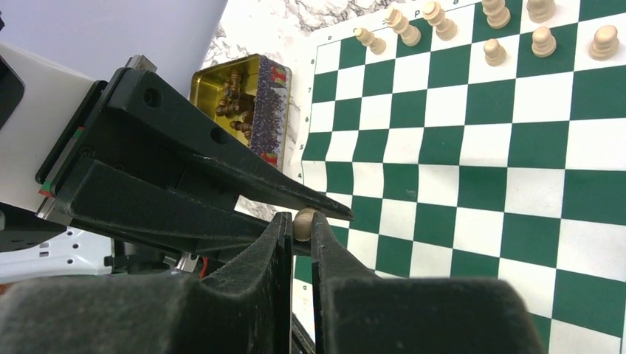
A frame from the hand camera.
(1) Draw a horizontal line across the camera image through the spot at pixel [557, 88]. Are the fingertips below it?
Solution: Yes.
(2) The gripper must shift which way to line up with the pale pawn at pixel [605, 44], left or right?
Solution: Right.
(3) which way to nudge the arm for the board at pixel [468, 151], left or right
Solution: Right.
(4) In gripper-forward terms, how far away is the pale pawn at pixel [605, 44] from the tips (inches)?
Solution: 4.7 inches.
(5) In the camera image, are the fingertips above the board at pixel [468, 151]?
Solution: No.
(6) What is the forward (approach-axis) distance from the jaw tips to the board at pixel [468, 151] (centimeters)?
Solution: 11.6 centimeters.
